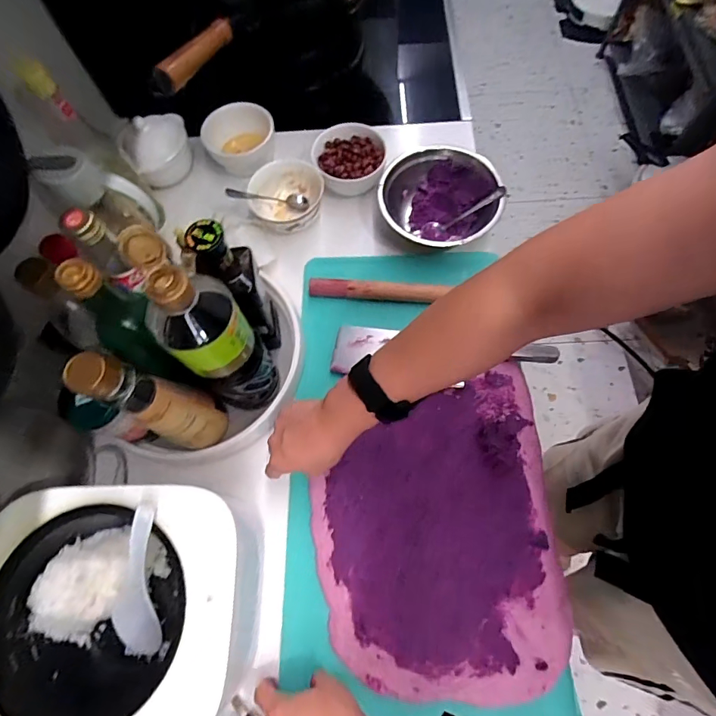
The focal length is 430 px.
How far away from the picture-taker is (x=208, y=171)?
29.67 inches

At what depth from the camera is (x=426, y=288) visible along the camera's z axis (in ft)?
2.035

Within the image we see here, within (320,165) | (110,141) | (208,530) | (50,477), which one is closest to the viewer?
(208,530)

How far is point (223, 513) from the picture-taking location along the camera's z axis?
400 millimetres

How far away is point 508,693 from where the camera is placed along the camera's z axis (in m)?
0.441

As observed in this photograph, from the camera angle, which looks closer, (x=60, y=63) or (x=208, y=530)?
(x=208, y=530)

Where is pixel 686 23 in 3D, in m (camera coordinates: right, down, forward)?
(1.362, -1.382, 1.750)

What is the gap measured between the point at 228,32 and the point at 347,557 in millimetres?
737

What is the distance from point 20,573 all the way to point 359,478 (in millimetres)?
332

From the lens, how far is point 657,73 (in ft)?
6.529

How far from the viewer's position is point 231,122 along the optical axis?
2.400 feet

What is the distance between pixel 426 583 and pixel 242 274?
1.326 ft

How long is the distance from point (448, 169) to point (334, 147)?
0.190 metres

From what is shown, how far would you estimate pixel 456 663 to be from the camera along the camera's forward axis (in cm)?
45.4

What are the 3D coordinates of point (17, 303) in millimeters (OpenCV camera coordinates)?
(-362, -58, 469)

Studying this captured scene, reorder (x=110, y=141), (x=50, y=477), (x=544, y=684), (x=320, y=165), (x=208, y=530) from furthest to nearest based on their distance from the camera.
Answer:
(x=320, y=165) > (x=110, y=141) > (x=50, y=477) > (x=544, y=684) > (x=208, y=530)

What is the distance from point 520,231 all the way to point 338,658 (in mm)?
1682

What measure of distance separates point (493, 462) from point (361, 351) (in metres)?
0.227

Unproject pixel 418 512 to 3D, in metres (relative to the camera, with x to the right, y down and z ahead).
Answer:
(0.072, 0.180, 0.497)

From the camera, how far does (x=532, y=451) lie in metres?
0.540

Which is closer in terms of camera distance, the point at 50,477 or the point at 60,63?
the point at 50,477

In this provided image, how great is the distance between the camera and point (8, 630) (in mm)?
390

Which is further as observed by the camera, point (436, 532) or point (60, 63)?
point (60, 63)
